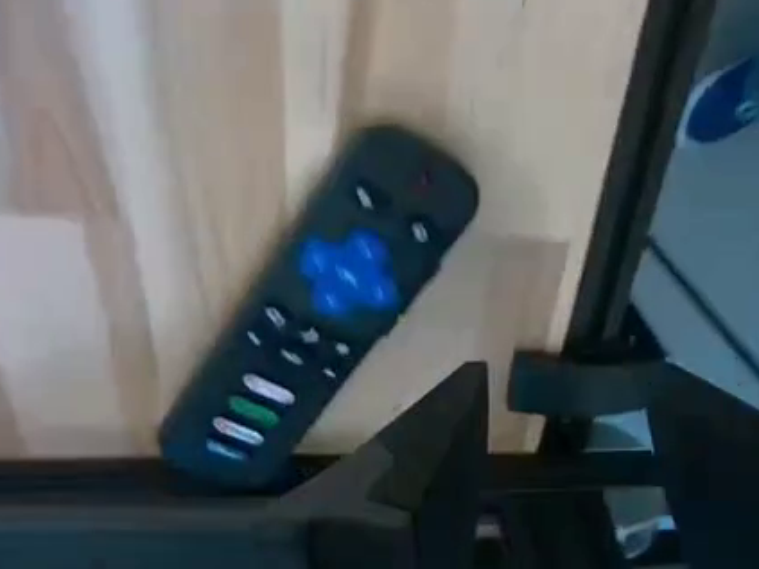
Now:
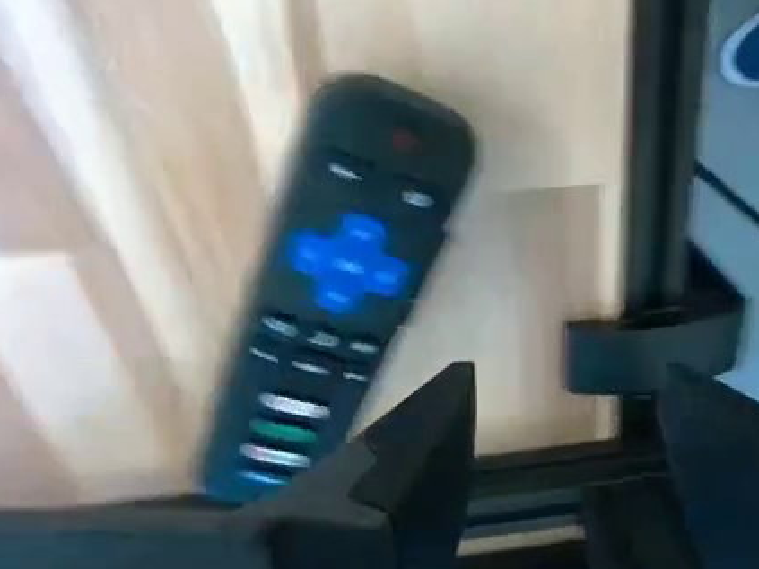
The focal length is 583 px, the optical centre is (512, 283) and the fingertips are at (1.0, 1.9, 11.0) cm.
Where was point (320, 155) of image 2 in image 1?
[346, 180]
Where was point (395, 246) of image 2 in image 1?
[392, 268]
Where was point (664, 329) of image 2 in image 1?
[596, 366]
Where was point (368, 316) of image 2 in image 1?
[353, 323]
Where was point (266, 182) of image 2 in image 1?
[289, 193]
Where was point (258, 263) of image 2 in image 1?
[268, 260]
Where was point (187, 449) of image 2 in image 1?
[158, 415]
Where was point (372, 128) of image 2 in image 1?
[394, 168]
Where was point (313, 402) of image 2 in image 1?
[285, 389]
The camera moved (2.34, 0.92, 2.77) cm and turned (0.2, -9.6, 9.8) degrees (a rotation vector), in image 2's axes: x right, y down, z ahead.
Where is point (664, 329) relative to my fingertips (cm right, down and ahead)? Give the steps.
Match in image 1: (596, 366)
Lens distortion: small
With the camera's turn undone = (596, 366) rotated by (-0.2, 9.6, -9.8) degrees = (713, 347)
Shift in x = 713 − 664 = 49 px
Pixels from centre = 713 − 512 = 201 px
Depth = (focal length × move right − pixels from centre × move ahead) ÷ shift = (583 × 2.34 − 201 × 2.77) ÷ 49 = (1364.22 − 556.77) ÷ 49 = 807.45 ÷ 49 = 16.5 cm
Right of the camera = (x − centre x) × depth ÷ focal length = (664 − 512) × 16.5 ÷ 583 = 4.3 cm
Down from the camera = (y − centre y) × depth ÷ focal length = (329 − 283) × 16.5 ÷ 583 = 1.3 cm
From the fingertips = (right, down, depth) − fingertips = (4.3, 1.3, 16.5) − (1.0, 1.9, 11.0) = (3.3, -0.6, 5.5) cm
Between the fingers? no
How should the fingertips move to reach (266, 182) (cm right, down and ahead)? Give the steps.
Match in image 1: (289, 193)
Lens distortion: small
With the camera's turn undone = (289, 193) rotated by (-0.2, 9.6, -9.8) degrees = (384, 229)
Shift in x = 384 − 266 = 118 px
Pixels from centre = 384 − 512 = -128 px
Depth = (focal length × move right − pixels from centre × move ahead) ÷ shift = (583 × 2.34 − (-128) × 2.77) ÷ 118 = (1364.22 − (-354.56)) ÷ 118 = 1718.78 ÷ 118 = 14.6 cm
Right of the camera = (x − centre x) × depth ÷ focal length = (266 − 512) × 14.6 ÷ 583 = -6.2 cm
Down from the camera = (y − centre y) × depth ÷ focal length = (182 − 283) × 14.6 ÷ 583 = -2.5 cm
From the fingertips = (right, down, depth) − fingertips = (-6.2, -2.5, 14.6) − (1.0, 1.9, 11.0) = (-7.2, -4.4, 3.6) cm
Between the fingers? no
